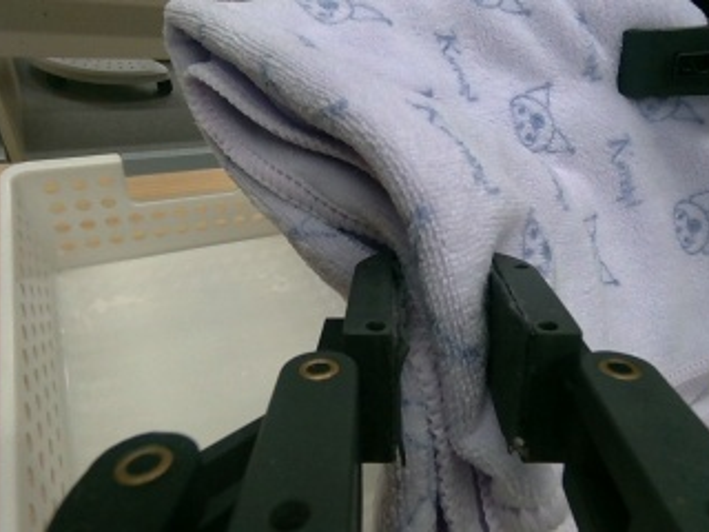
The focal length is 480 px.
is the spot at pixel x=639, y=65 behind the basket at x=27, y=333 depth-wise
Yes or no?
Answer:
No.
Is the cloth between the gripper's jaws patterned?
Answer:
Yes, the cloth has a printed pattern on it.
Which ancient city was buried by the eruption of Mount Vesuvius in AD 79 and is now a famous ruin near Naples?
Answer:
Pompeii
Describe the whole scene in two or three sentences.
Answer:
A dark two-jawed gripper is pinching a folded, pale lavender cloth printed with blue cartoon animal faces and lettering. A white plastic basket with small holes in its sides sits on the left, and its visible floor looks empty. Part of another dark gripper-like piece shows at the upper right, touching the cloth.
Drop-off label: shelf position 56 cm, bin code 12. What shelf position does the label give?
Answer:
The label gives a shelf position of 56 cm.
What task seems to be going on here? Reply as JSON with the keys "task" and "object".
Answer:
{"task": "handling or folding a cloth with a gripper", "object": "pale lavender towel with blue print"}
